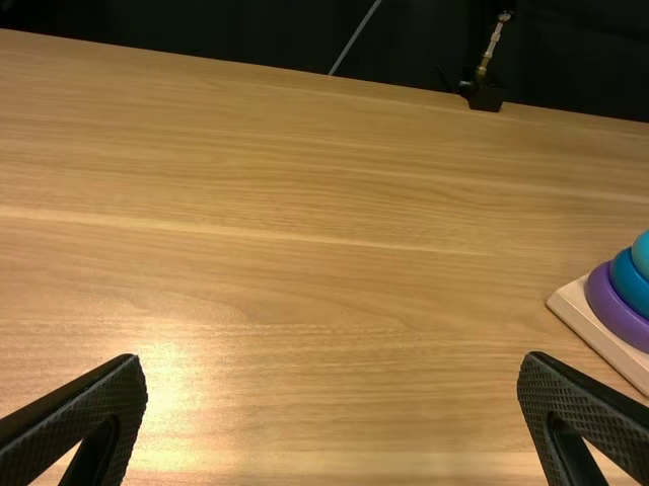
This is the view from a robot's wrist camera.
Operator: the surface at (x=256, y=262) vs the surface at (x=378, y=119), which is further away
Robot: surface at (x=378, y=119)
Operator: Of the two, the surface at (x=141, y=452) and the surface at (x=94, y=257), which one is farther back?
Robot: surface at (x=94, y=257)
Operator: depth of the surface at (x=188, y=380)
Answer in meters. Number only.
Robot: 0.215
Operator: camera to the surface at (x=250, y=67) distance pls
Answer in meters. Number only.
Robot: 0.555
